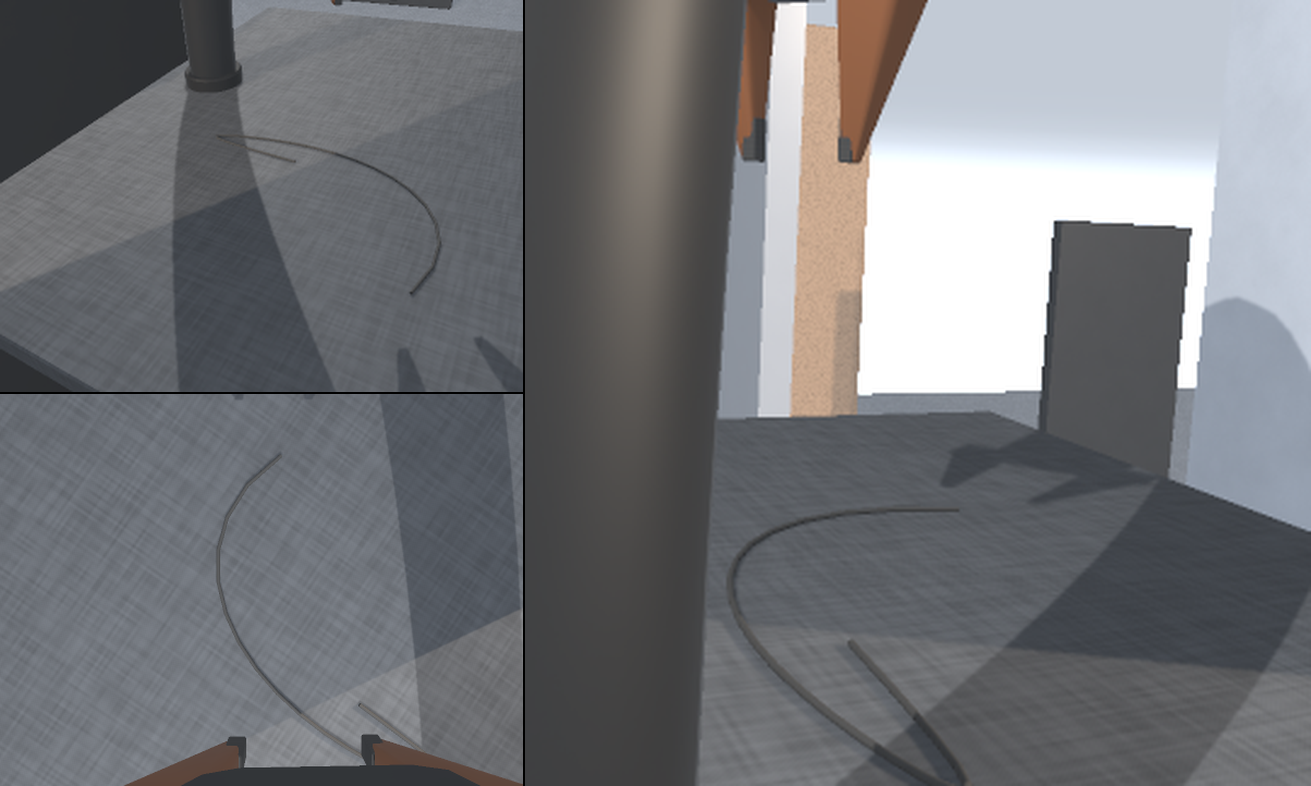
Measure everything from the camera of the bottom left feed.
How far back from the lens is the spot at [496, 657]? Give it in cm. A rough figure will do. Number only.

32

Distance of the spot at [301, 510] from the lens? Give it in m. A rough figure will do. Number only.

0.33

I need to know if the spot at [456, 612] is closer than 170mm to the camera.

nope

